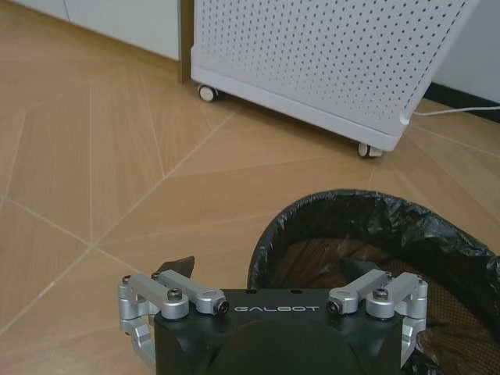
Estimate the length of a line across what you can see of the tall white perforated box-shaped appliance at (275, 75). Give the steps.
Real span: about 56.6 cm
Endpoints: (191, 75), (432, 75)
Span in pixels = 432 - 191 = 241 px
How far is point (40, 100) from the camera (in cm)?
75.9
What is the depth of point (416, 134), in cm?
91.6
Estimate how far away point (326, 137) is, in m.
0.838
